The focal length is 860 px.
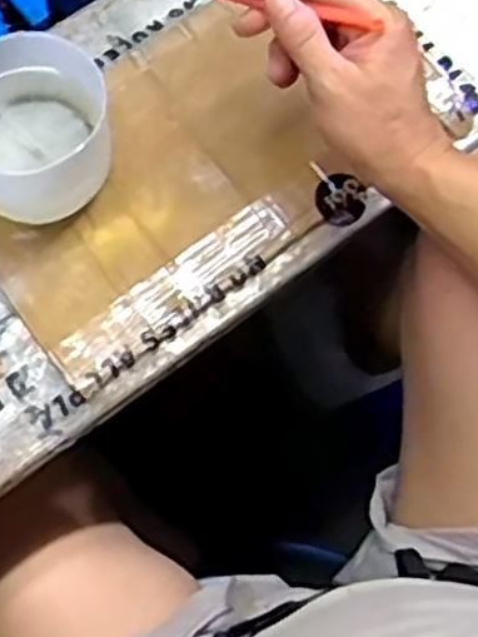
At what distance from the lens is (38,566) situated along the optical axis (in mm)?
620

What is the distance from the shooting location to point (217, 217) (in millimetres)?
546

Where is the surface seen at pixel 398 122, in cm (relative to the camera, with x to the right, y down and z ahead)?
(8.4, -10.5, 46.0)

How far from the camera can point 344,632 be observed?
1.416 ft

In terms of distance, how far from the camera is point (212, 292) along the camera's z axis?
53.2 cm

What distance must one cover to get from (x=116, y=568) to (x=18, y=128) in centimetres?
32.1

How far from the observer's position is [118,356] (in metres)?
0.515

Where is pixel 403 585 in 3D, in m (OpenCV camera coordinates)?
(0.082, 0.135, 0.475)

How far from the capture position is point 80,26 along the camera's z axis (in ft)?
1.853

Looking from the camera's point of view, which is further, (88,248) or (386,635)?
(88,248)

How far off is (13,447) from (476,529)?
27.9 cm

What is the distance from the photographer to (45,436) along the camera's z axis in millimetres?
510

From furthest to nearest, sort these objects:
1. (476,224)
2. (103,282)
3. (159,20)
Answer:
(159,20) > (103,282) > (476,224)

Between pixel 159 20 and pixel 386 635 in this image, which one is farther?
pixel 159 20

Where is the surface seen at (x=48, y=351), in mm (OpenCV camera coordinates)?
(-115, 19, 515)

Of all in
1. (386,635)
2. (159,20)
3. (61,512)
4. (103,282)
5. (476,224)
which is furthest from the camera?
(61,512)

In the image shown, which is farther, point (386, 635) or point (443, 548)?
point (443, 548)

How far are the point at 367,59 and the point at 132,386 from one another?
0.232 metres

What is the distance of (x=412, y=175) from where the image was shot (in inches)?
18.38

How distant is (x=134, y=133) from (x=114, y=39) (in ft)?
0.236

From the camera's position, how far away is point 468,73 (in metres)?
0.584

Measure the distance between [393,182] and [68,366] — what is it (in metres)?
0.215

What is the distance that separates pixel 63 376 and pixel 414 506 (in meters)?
0.242
